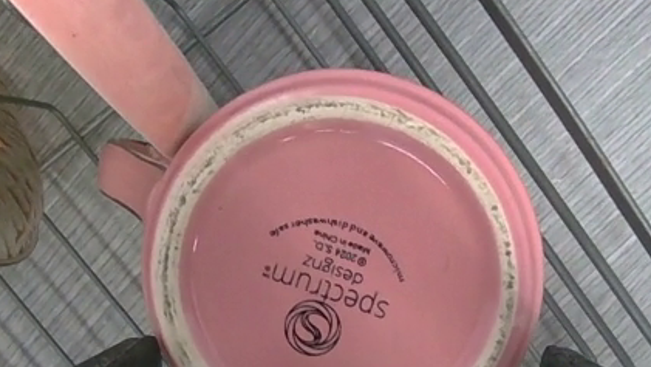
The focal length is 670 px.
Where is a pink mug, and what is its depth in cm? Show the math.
Position in the image: (333, 209)
Edge pixels: (160, 338), (528, 197)
Size in pixels = sqrt((528 - 160)^2 + (338 - 197)^2) = 394 px
Physical size: about 8.2 cm
Distance from the camera = focal length * physical size / size in pixels = 670 * 8.2 / 394 = 13.9 cm
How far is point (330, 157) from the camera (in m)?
0.14
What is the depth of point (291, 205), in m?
0.14
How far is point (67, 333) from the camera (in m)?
0.29
